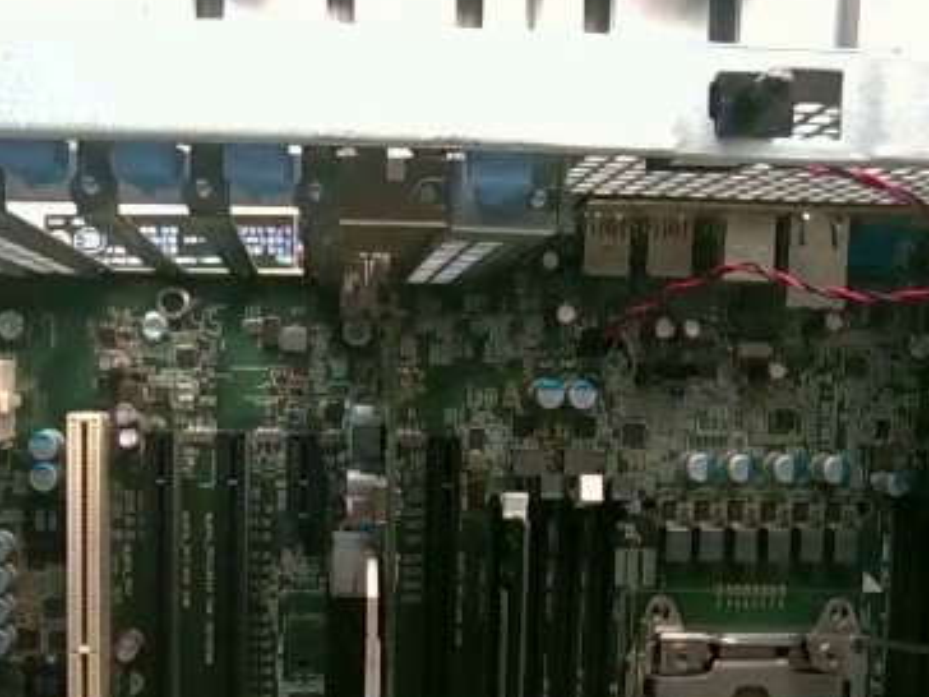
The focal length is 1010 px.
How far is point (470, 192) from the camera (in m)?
0.182
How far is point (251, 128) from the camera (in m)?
0.141
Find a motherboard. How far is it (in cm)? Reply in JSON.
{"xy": [356, 578], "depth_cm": 22.5}
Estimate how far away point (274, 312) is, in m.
0.293
